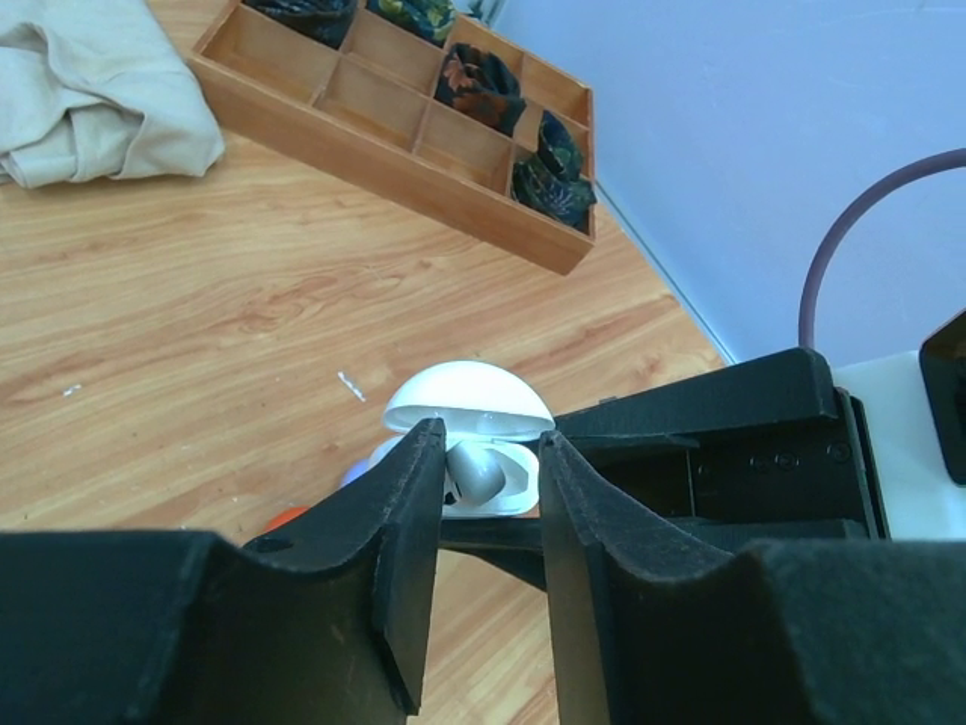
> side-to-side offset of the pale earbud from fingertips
0.1 inches to the left
